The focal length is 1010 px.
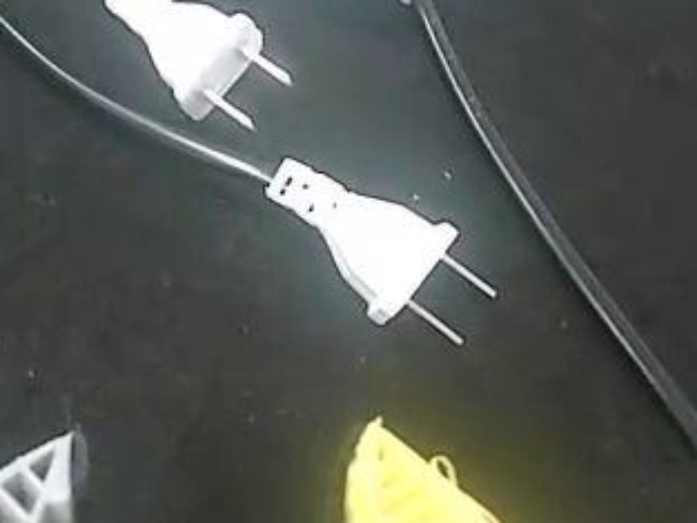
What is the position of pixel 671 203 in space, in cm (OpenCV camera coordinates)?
(7.4, -1.3, 25.5)

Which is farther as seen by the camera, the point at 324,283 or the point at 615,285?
the point at 615,285

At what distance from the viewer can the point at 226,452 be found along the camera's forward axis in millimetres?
194

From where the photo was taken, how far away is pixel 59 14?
0.762 ft

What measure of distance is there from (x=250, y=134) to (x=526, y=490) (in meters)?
0.097

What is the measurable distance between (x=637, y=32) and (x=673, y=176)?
44mm

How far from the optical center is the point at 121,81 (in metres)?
0.228

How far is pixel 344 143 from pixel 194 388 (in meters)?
0.072

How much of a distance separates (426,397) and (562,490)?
3.2 cm

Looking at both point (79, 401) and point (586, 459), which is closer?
point (79, 401)

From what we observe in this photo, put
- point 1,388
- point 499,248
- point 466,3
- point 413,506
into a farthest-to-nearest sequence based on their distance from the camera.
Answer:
point 466,3 → point 499,248 → point 1,388 → point 413,506

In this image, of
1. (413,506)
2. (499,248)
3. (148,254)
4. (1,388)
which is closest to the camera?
(413,506)

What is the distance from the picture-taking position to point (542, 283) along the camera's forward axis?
233 mm

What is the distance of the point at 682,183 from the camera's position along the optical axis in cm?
25.8

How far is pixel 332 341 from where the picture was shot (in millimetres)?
212

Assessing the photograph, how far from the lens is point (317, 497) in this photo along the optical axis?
195 mm

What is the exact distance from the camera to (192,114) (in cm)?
22.5

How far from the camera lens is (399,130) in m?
0.244

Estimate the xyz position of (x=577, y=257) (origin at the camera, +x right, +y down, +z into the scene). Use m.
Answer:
(0.049, -0.001, 0.234)

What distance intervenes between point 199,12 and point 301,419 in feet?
0.308

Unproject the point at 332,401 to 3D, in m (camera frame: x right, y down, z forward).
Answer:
(-0.003, 0.028, 0.205)

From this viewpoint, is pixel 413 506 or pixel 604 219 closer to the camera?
pixel 413 506

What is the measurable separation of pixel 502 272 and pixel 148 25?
0.096 meters
